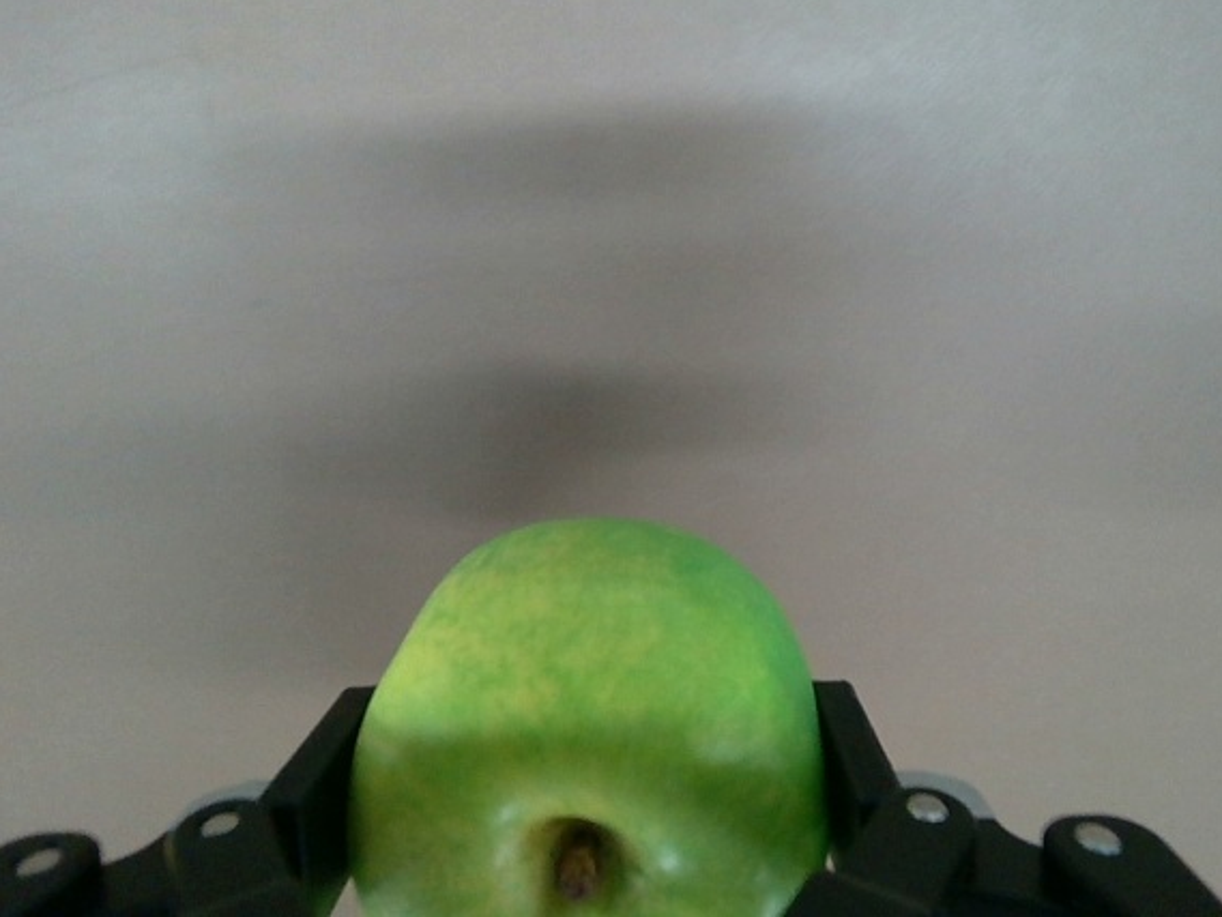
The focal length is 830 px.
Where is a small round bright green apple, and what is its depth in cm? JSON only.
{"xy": [589, 739], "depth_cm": 11.3}
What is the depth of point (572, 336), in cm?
35.2
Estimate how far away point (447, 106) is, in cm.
32.8
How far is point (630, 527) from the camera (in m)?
0.147
